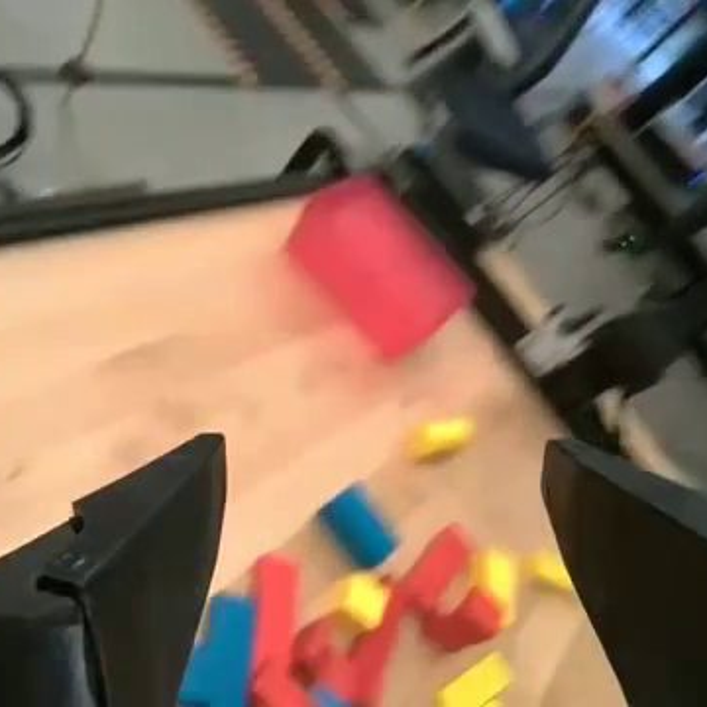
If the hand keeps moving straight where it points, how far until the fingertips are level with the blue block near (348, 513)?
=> 326 mm
